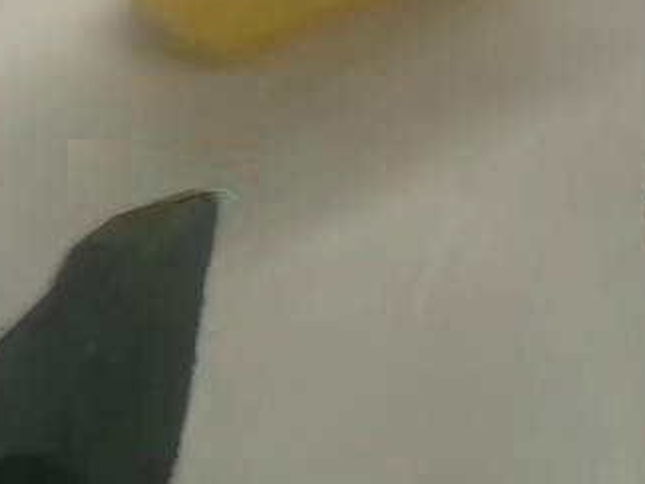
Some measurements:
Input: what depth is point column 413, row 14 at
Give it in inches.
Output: 8.9 in
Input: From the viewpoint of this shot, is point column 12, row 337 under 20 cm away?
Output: Yes
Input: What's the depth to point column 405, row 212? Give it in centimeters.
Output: 18.6 cm
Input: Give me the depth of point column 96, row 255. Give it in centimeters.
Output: 8.0 cm
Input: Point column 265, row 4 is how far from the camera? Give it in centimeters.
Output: 19.8 cm
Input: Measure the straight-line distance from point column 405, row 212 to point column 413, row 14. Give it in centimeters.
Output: 7.2 cm
